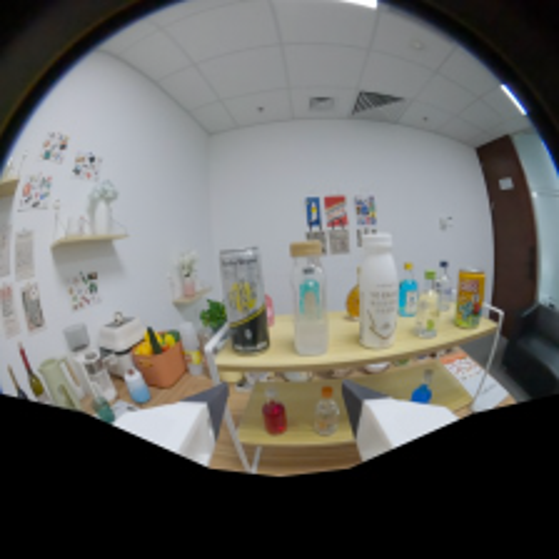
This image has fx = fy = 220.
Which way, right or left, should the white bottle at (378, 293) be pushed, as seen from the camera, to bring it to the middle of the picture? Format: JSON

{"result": "left"}

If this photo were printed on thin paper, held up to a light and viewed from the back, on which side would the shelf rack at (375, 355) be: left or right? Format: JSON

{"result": "left"}

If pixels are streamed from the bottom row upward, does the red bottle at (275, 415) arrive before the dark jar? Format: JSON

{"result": "yes"}

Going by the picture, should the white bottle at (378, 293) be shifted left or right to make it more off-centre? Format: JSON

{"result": "right"}

